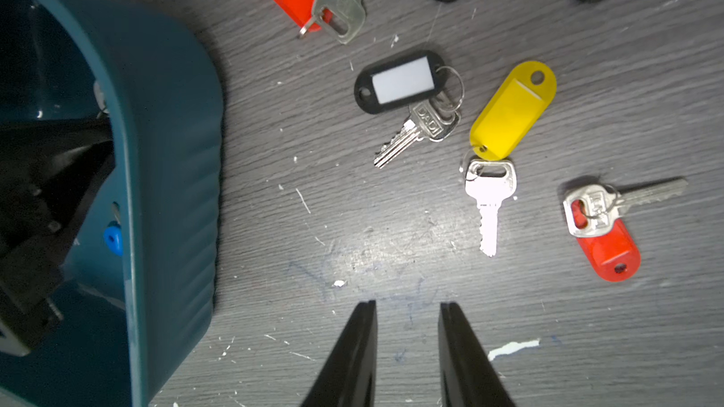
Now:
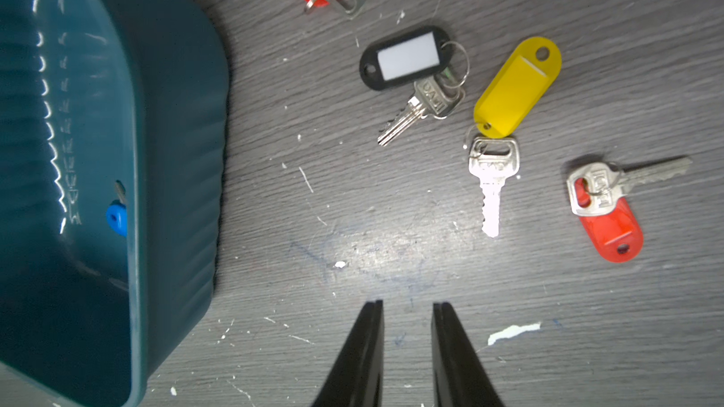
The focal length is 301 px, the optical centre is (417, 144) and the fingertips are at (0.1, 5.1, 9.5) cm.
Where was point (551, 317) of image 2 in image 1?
[549, 334]
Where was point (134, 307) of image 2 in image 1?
[131, 319]
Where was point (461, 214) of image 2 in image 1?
[459, 234]
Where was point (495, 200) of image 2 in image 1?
[492, 220]
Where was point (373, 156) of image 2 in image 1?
[369, 178]
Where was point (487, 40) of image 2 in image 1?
[481, 63]
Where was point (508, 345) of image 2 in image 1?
[508, 361]
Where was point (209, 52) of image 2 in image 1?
[202, 77]
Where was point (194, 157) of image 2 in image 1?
[193, 180]
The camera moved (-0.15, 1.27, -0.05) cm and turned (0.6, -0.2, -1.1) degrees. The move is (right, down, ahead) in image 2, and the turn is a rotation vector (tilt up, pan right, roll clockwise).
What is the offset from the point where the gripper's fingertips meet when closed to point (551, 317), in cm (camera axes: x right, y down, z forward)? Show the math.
Match in image 1: (549, 334)
Lens distortion: small
Corrected for the turn = (549, 334) rotated by (-0.6, 0.2, 1.1) degrees = (547, 341)
Shift in y = 341 - 317 = 24 px
Pixels from centre = 341 - 144 = 197 px
Depth = (focal length * move down - pixels from centre * move ahead) / shift = (301 * 1.27 - 197 * (-0.05)) / 24 = (382.27 - (-9.85)) / 24 = 392.12 / 24 = 16.3 cm
Right of the camera: about 7.3 cm
Down from the camera: about 8.8 cm
From the fingertips = (right, down, depth) - fingertips = (7.3, 8.8, 16.3) - (0.1, 5.1, 9.5) = (7.2, 3.7, 6.8) cm
Between the fingers? no
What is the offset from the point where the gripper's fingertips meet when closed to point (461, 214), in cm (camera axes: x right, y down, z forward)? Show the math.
Match in image 1: (459, 234)
Lens distortion: small
Corrected for the turn = (459, 234) rotated by (-0.6, 0.2, 1.1) degrees = (458, 238)
Shift in y = 238 - 214 = 24 px
Pixels from centre = 238 - 144 = 94 px
Depth = (focal length * move down - pixels from centre * move ahead) / shift = (301 * 1.27 - 94 * (-0.05)) / 24 = (382.27 - (-4.7)) / 24 = 386.97 / 24 = 16.1 cm
Right of the camera: about 2.4 cm
Down from the camera: about 3.5 cm
From the fingertips = (right, down, depth) - fingertips = (2.4, 3.5, 16.1) - (0.1, 5.1, 9.5) = (2.3, -1.6, 6.6) cm
Between the fingers? no
